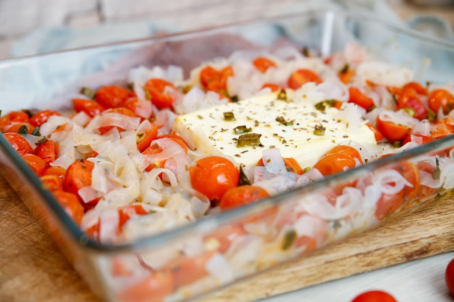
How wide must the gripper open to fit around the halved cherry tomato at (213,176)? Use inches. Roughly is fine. 1 inch.
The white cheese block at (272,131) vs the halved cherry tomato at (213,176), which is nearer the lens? The halved cherry tomato.
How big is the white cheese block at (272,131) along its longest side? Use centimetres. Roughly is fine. 12 centimetres.
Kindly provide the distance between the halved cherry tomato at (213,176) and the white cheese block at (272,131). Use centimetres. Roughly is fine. 7 centimetres.
